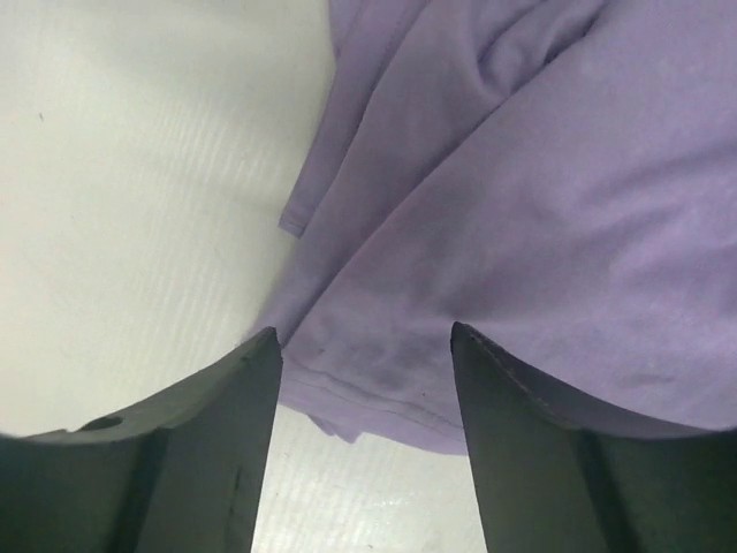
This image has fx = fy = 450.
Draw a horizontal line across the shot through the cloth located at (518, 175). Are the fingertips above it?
no
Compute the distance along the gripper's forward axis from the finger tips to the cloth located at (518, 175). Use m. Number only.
0.037
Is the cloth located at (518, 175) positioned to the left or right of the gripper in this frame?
right
